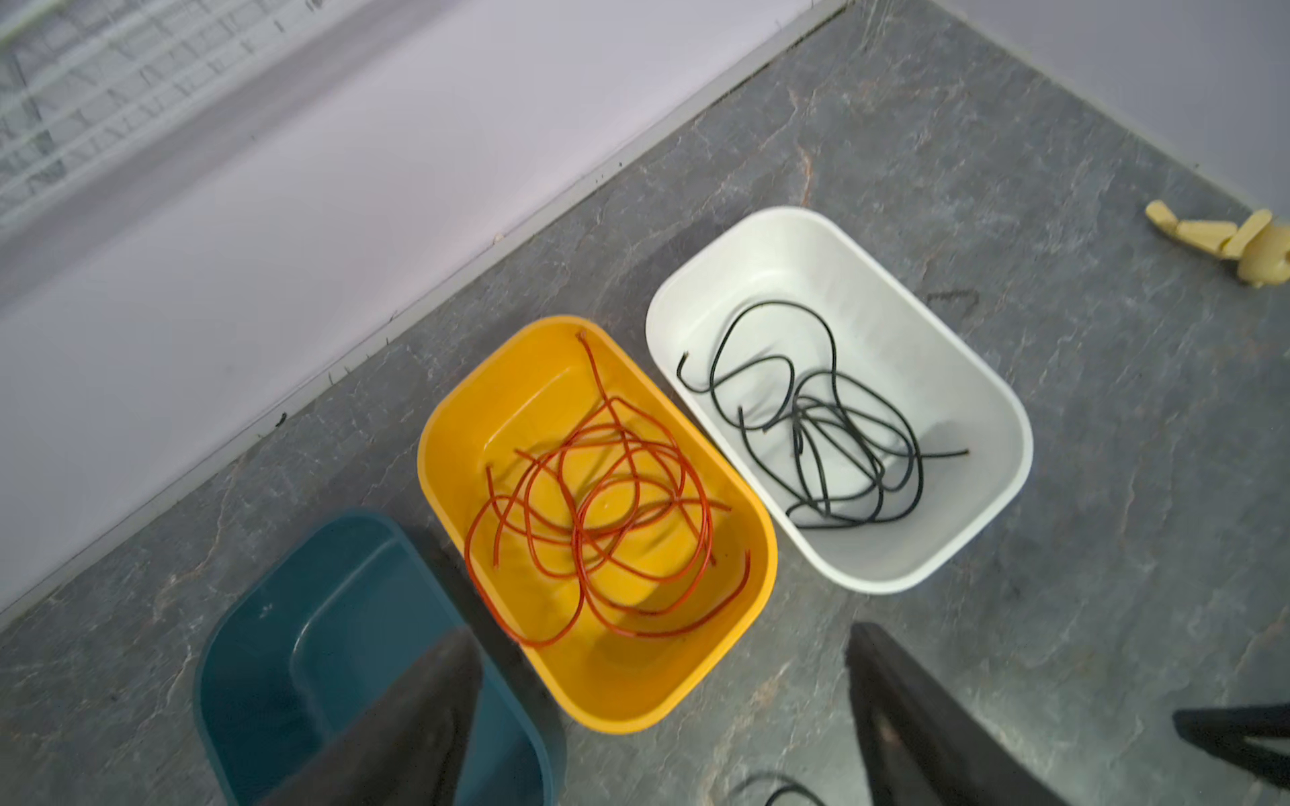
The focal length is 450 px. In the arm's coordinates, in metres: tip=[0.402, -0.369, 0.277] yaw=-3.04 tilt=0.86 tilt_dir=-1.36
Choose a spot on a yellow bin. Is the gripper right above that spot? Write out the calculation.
Yellow bin: at (615, 678)
Where the gripper would land: (692, 613)
Offset right in the picture ~ -0.052 m
Offset up in the picture ~ -0.037 m
Picture right, in the arm's axes = (cos(yaw), sin(yaw)) = (cos(-3.04), sin(-3.04)) = (-0.995, -0.101)
Picture up, in the arm's axes = (-sin(yaw), cos(yaw)) = (0.101, -0.995)
Move = offset right * picture right + offset up * picture up = -0.052 * (-0.995, -0.101) + (-0.037) * (0.101, -0.995) = (0.048, 0.042) m
Target = tip + move = (0.402, -0.369) + (0.048, 0.042) = (0.450, -0.327) m
Length of the move = sqrt(0.048**2 + 0.042**2) = 0.064 m
Lined up (within 0.02 m)? 0.064 >= 0.02, so no
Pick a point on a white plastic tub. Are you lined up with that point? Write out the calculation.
White plastic tub: at (786, 256)
Where the gripper would land: (692, 613)
Offset right in the picture ~ 0.090 m
Offset up in the picture ~ 0.253 m
Picture right, in the arm's axes = (cos(yaw), sin(yaw)) = (cos(-3.04), sin(-3.04)) = (-0.995, -0.101)
Picture up, in the arm's axes = (-sin(yaw), cos(yaw)) = (0.101, -0.995)
Move = offset right * picture right + offset up * picture up = 0.090 * (-0.995, -0.101) + 0.253 * (0.101, -0.995) = (-0.064, -0.261) m
Target = tip + move = (0.402, -0.369) + (-0.064, -0.261) = (0.338, -0.630) m
Length of the move = sqrt((-0.064)**2 + (-0.261)**2) = 0.269 m
Lined up (within 0.02 m)? 0.269 >= 0.02, so no
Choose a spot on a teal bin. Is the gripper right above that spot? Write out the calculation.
Teal bin: at (347, 611)
Where the gripper would land: (692, 613)
Offset right in the picture ~ -0.273 m
Offset up in the picture ~ 0.003 m
Picture right, in the arm's axes = (cos(yaw), sin(yaw)) = (cos(-3.04), sin(-3.04)) = (-0.995, -0.101)
Picture up, in the arm's axes = (-sin(yaw), cos(yaw)) = (0.101, -0.995)
Move = offset right * picture right + offset up * picture up = -0.273 * (-0.995, -0.101) + 0.003 * (0.101, -0.995) = (0.272, 0.025) m
Target = tip + move = (0.402, -0.369) + (0.272, 0.025) = (0.674, -0.344) m
Length of the move = sqrt(0.272**2 + 0.025**2) = 0.273 m
Lined up (within 0.02 m)? 0.273 >= 0.02, so no
